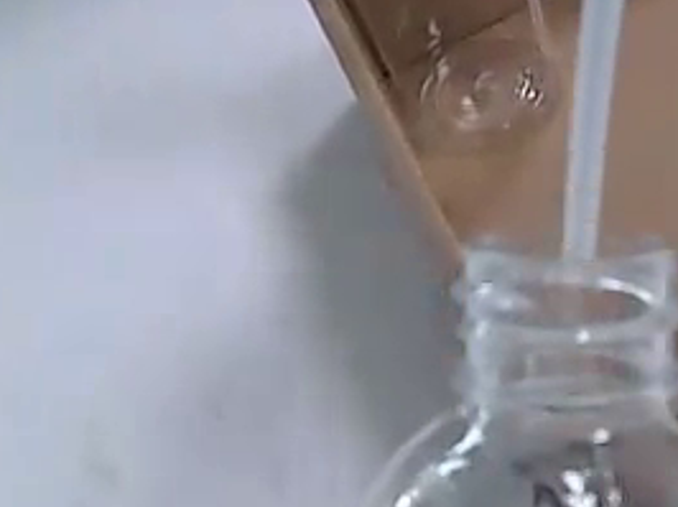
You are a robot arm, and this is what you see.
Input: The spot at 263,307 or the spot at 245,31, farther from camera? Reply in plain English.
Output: From the camera's viewpoint, the farther of the spot at 263,307 and the spot at 245,31 is the spot at 245,31.
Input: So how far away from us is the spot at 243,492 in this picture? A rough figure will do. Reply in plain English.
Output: From where the picture was taken, the spot at 243,492 is about 288 millimeters away.
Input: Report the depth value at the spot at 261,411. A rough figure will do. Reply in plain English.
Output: The distance from the camera to the spot at 261,411 is 302 millimeters.
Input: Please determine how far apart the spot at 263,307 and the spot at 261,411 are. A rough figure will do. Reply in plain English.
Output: The distance of the spot at 263,307 from the spot at 261,411 is about 36 millimeters.
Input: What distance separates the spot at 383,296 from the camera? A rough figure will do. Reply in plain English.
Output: Looking through the camera, the spot at 383,296 is about 311 millimeters away.
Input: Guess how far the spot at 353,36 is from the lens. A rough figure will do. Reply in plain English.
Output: In this image, the depth of the spot at 353,36 is roughly 295 millimeters.
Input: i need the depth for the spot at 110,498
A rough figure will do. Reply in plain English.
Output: Along the camera's viewing axis, the spot at 110,498 is 307 millimeters out.
